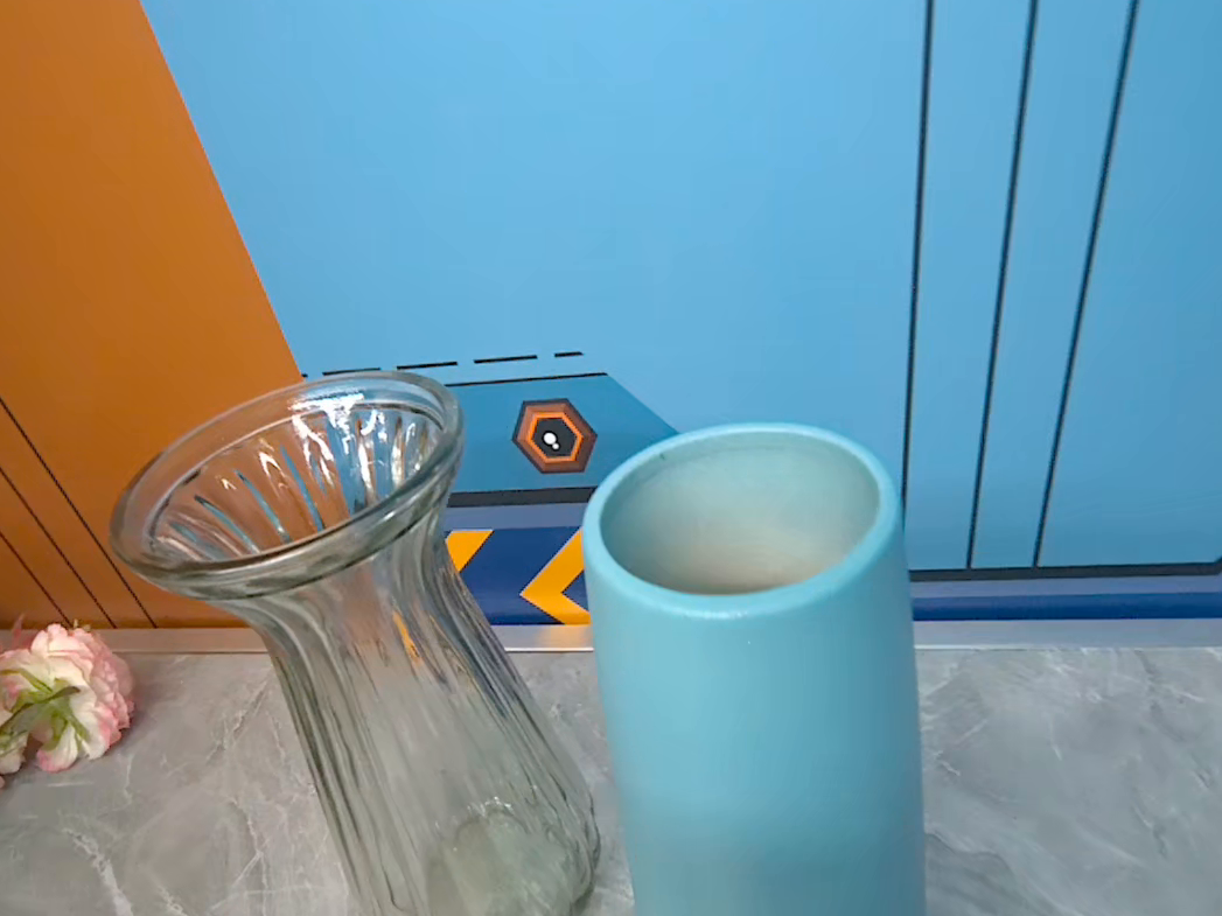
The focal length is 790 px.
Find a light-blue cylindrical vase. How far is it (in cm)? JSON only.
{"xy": [741, 530], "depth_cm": 20.4}
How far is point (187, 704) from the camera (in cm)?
47.8
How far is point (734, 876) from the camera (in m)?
0.188
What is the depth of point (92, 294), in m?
0.420
